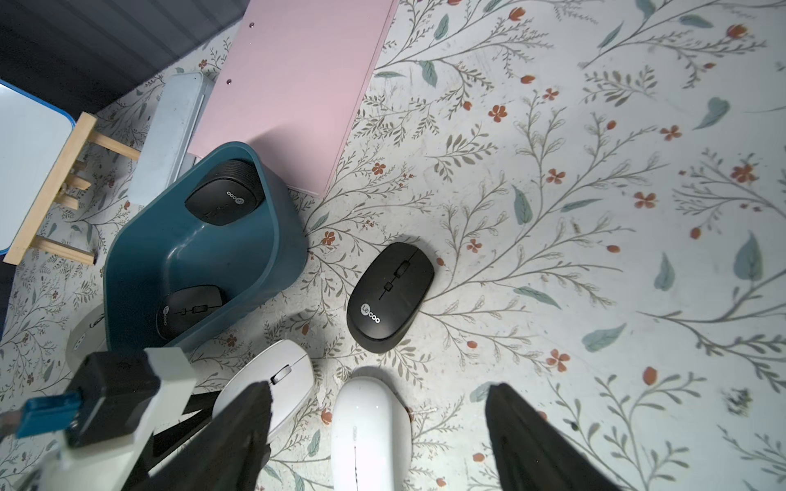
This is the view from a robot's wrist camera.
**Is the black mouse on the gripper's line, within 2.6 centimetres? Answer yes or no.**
no

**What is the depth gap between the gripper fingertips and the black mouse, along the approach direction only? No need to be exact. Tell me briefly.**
13 centimetres along the approach axis.

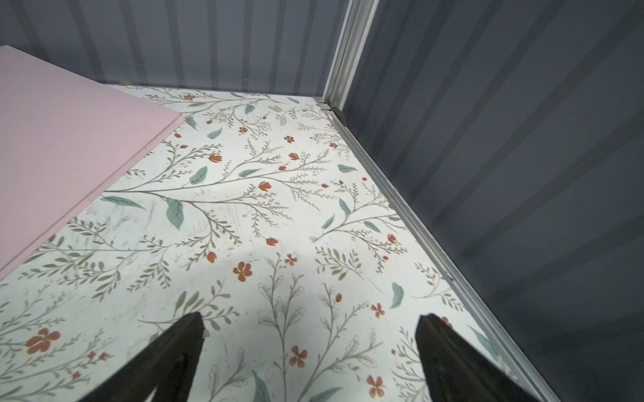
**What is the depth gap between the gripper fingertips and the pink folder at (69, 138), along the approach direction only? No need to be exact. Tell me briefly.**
18 centimetres along the approach axis.

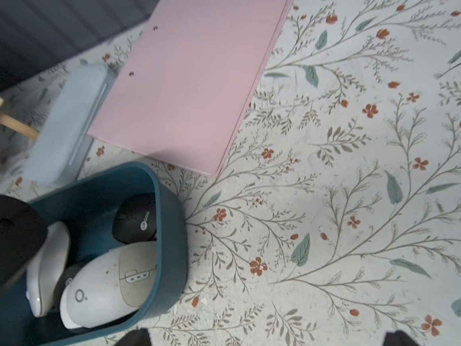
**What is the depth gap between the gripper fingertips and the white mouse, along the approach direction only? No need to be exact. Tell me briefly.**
13 centimetres along the approach axis.

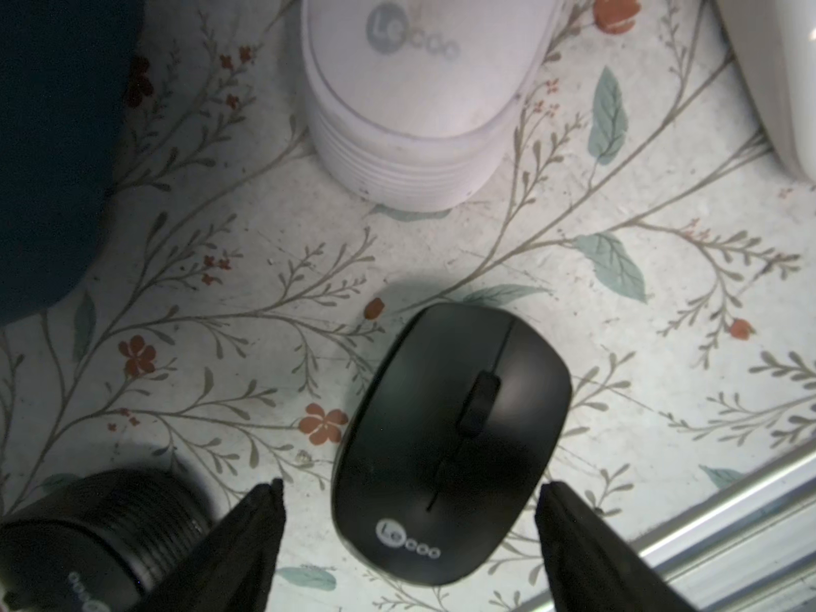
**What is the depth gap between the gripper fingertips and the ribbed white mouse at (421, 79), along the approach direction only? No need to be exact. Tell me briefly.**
2 centimetres along the approach axis.

